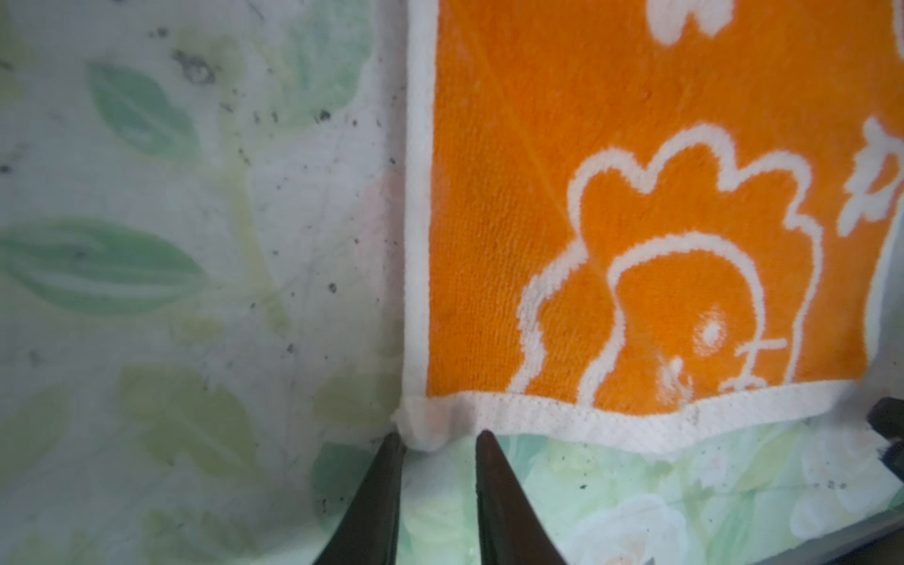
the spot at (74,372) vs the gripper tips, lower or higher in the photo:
higher
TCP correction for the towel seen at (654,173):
right: 7 centimeters; up: 7 centimeters
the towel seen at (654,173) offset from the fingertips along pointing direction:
5 centimeters
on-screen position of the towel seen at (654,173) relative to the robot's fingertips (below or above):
above
